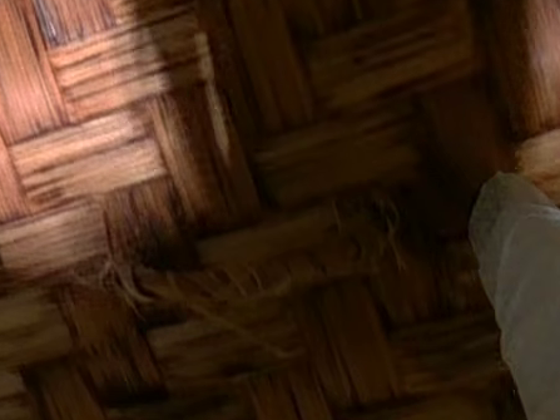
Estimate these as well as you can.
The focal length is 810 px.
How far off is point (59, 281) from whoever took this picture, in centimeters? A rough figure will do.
14 centimeters

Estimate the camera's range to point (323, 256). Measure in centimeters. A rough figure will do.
14 centimeters

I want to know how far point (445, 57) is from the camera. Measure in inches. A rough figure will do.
5 inches

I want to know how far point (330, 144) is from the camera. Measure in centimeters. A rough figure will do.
14 centimeters

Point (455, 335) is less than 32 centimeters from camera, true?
Yes

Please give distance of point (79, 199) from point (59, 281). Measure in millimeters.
16 millimeters

